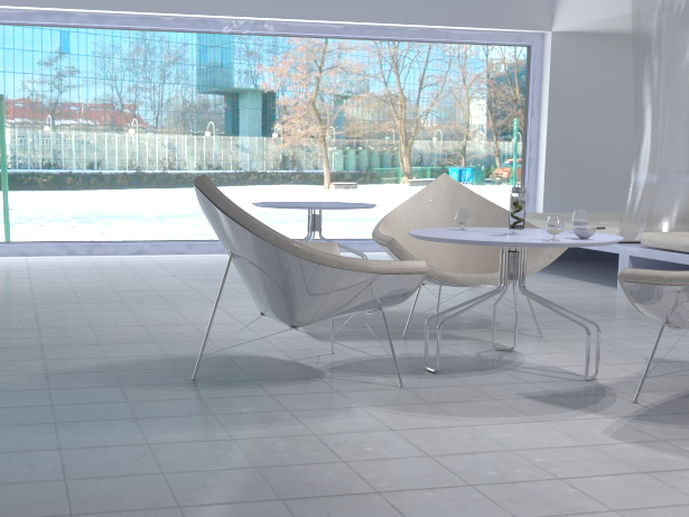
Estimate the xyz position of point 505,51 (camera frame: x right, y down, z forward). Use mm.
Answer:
(1743, -2252, 11142)

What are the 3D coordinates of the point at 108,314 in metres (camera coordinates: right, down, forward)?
(-1.25, 0.29, 5.15)

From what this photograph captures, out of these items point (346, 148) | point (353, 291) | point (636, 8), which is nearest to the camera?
point (353, 291)

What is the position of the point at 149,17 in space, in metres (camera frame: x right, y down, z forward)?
(-1.63, -2.01, 8.27)

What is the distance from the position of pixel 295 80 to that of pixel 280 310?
7.11m

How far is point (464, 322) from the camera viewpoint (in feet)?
17.0

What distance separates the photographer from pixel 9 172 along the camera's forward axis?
9.56 m

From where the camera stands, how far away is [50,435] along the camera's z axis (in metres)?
2.85

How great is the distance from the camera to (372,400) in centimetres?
341

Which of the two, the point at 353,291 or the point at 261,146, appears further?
the point at 261,146

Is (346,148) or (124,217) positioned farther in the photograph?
(346,148)

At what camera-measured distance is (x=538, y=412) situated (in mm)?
3328

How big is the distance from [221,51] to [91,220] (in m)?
2.17

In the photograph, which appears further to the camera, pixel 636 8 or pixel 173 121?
pixel 173 121

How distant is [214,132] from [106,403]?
23.5 feet

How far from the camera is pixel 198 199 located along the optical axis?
12.0 feet

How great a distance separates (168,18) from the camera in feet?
27.3

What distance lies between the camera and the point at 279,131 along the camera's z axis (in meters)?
10.4

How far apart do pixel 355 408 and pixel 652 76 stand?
398cm

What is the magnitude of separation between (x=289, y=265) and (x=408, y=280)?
16.9 inches

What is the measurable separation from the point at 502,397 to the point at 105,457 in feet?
4.85

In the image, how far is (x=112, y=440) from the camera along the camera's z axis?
2.83 meters

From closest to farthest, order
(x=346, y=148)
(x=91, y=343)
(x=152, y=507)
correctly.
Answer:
(x=152, y=507) → (x=91, y=343) → (x=346, y=148)
